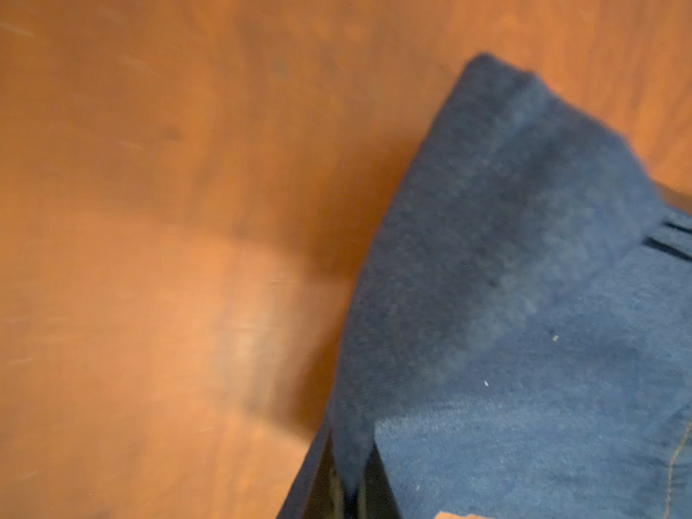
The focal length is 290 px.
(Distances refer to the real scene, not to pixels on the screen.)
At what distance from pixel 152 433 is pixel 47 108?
15.7cm

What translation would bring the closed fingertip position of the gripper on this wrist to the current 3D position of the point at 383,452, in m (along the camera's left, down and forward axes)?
(-0.019, 0.044, 0.061)

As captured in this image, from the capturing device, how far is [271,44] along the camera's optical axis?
0.125 meters

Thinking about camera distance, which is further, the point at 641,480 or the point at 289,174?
the point at 641,480

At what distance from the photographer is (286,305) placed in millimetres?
153

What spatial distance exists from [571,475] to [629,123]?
7.38 inches

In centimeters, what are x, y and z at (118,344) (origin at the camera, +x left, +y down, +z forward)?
(11.7, 4.1, 15.0)

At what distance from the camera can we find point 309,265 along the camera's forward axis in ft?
0.490

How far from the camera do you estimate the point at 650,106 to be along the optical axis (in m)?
0.147

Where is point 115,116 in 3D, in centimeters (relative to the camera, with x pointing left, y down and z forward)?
(9.8, -5.7, 12.7)

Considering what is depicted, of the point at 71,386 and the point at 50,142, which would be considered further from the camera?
the point at 71,386

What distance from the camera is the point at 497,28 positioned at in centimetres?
13.2

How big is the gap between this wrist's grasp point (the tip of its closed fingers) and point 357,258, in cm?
7.9

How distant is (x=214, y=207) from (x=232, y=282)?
0.035m

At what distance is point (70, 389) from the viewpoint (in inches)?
6.06

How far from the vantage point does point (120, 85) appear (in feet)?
0.407

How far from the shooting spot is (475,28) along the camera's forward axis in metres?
0.131

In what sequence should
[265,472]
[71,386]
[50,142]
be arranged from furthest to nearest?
1. [265,472]
2. [71,386]
3. [50,142]

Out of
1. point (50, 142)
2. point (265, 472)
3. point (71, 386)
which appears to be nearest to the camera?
point (50, 142)

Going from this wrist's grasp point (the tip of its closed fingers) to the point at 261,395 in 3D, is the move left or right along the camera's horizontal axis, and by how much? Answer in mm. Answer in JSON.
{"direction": "left", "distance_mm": 49}

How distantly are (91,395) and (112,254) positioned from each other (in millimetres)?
76

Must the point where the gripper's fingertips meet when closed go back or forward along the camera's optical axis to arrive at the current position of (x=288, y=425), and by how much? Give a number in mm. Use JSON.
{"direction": "forward", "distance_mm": 79}

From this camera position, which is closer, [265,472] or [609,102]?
[609,102]

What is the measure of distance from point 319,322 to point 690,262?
0.209m

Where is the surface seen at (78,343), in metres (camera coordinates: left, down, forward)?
(0.135, 0.040, 0.148)

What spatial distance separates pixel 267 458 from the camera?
0.576 ft

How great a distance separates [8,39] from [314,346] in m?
0.174
